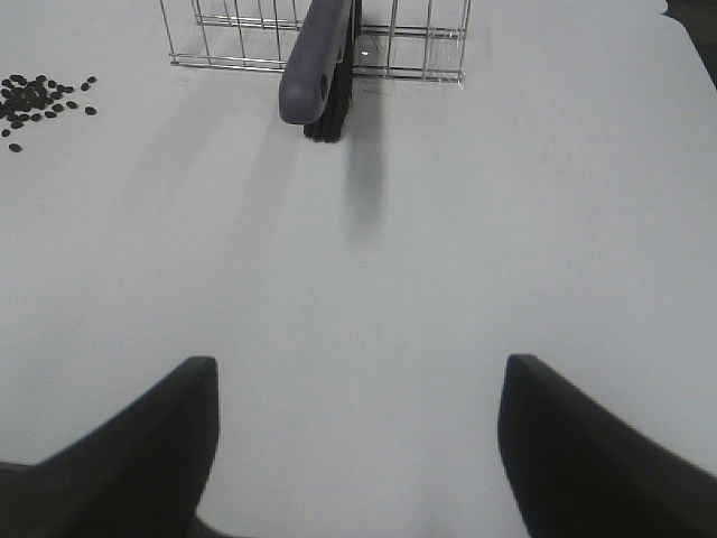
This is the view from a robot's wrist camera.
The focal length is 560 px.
How far into the scene is the spot at (614,214), counting from the camera?
Options: 459 mm | 99 mm | 166 mm | 276 mm
459 mm
How far into the scene is the spot at (102,365), counting from the camera?
Options: 246 mm | 368 mm
368 mm
How far into the scene is the spot at (592,416), counting from the camera?
Options: 43 mm | 91 mm
91 mm
How far into the scene is the spot at (264,279), counting from the camera?
Options: 270 mm | 413 mm
413 mm
How far into the scene is the spot at (540,296), counting from the camera?
Options: 408 mm | 744 mm
408 mm
